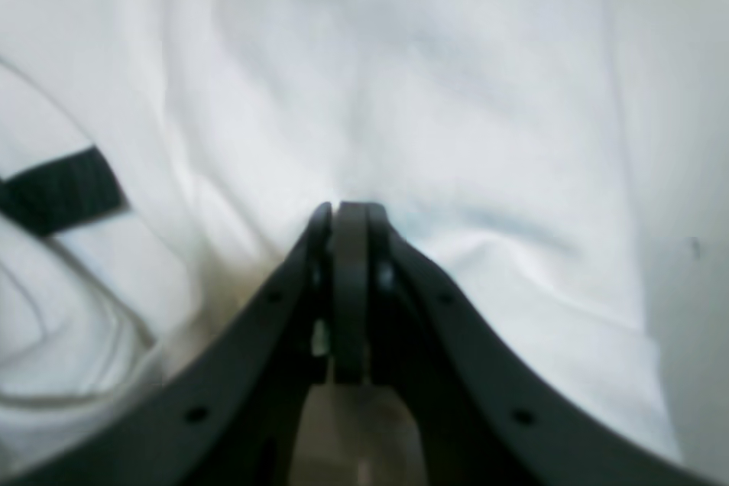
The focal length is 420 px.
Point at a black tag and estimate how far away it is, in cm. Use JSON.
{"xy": [48, 189], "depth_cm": 14.9}
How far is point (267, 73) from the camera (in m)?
0.141
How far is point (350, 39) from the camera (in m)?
0.138
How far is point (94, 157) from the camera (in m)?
0.149
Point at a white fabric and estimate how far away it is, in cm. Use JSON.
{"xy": [448, 129], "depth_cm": 13.2}
